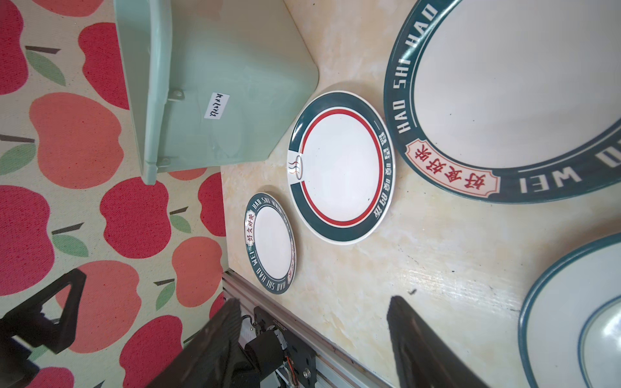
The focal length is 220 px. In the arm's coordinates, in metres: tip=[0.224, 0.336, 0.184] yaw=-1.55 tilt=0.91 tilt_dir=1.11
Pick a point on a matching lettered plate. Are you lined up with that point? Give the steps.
Matching lettered plate: at (339, 154)
Spot straight below the gripper: (444, 230)
Offset right in the image ≈ -0.126 m
Offset up in the image ≈ 0.070 m
Image right, in the arm's axes = (cos(yaw), sin(yaw)) = (cos(-1.55), sin(-1.55)) = (0.021, -1.000)
Image up, in the arm's axes = (-sin(yaw), cos(yaw)) = (1.000, 0.021)
Move = offset right * image right + offset up * image up = -0.126 * (0.021, -1.000) + 0.070 * (1.000, 0.021) = (0.067, 0.127) m
New position = tip + move = (0.224, 0.336) + (0.067, 0.127) = (0.291, 0.463) m
Length of the move = sqrt(0.067^2 + 0.127^2) = 0.144 m
Lined up (within 0.02 m)? 0.144 >= 0.02, so no
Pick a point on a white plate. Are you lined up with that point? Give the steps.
White plate: at (570, 317)
Spot straight below the gripper: (444, 230)
Offset right in the image ≈ 0.079 m
Offset up in the image ≈ -0.038 m
Image right, in the arm's axes = (cos(yaw), sin(yaw)) = (cos(-1.55), sin(-1.55)) = (0.021, -1.000)
Image up, in the arm's axes = (-sin(yaw), cos(yaw)) = (1.000, 0.021)
Move = offset right * image right + offset up * image up = 0.079 * (0.021, -1.000) + (-0.038) * (1.000, 0.021) = (-0.036, -0.080) m
New position = tip + move = (0.224, 0.336) + (-0.036, -0.080) = (0.188, 0.256) m
Length of the move = sqrt((-0.036)^2 + (-0.080)^2) = 0.088 m
Lined up (within 0.02 m)? 0.088 >= 0.02, so no
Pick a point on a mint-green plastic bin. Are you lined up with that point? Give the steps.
Mint-green plastic bin: at (203, 50)
Spot straight below the gripper: (444, 230)
Offset right in the image ≈ -0.148 m
Offset up in the image ≈ 0.152 m
Image right, in the arm's axes = (cos(yaw), sin(yaw)) = (cos(-1.55), sin(-1.55)) = (0.021, -1.000)
Image up, in the arm's axes = (-sin(yaw), cos(yaw)) = (1.000, 0.021)
Move = offset right * image right + offset up * image up = -0.148 * (0.021, -1.000) + 0.152 * (1.000, 0.021) = (0.149, 0.151) m
New position = tip + move = (0.224, 0.336) + (0.149, 0.151) = (0.373, 0.487) m
Length of the move = sqrt(0.149^2 + 0.151^2) = 0.212 m
Lined up (within 0.02 m)? 0.212 >= 0.02, so no
